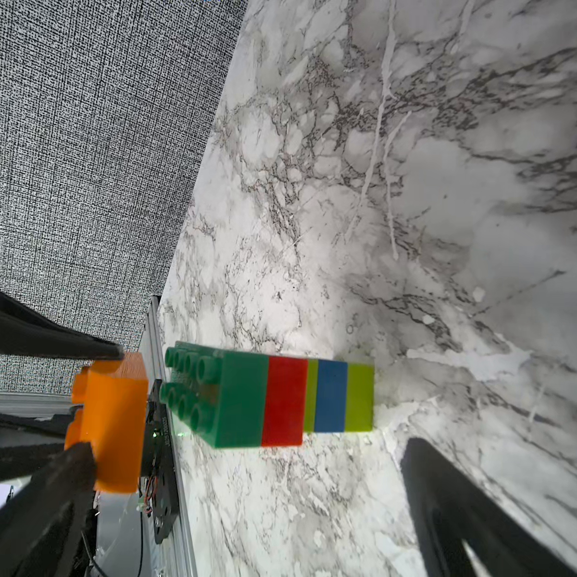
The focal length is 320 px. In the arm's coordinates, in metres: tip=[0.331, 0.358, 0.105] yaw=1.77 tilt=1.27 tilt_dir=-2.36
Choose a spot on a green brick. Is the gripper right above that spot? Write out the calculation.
Green brick: pixel (361, 373)
Spot straight below the gripper: (441, 462)
Offset right in the image ~ -0.024 m
Offset up in the image ~ 0.038 m
Image right, in the arm's axes = (cos(yaw), sin(yaw)) = (cos(1.77), sin(1.77)) = (-0.198, 0.980)
Image up, in the arm's axes = (-sin(yaw), cos(yaw)) = (-0.980, -0.198)
Move = offset right * image right + offset up * image up = -0.024 * (-0.198, 0.980) + 0.038 * (-0.980, -0.198) = (-0.032, -0.031) m
Goal = tip + move = (0.331, 0.358) + (-0.032, -0.031) = (0.299, 0.327) m
Distance to move = sqrt((-0.032)**2 + (-0.031)**2) = 0.045 m
Lined up (within 0.02 m)? 0.045 >= 0.02, so no
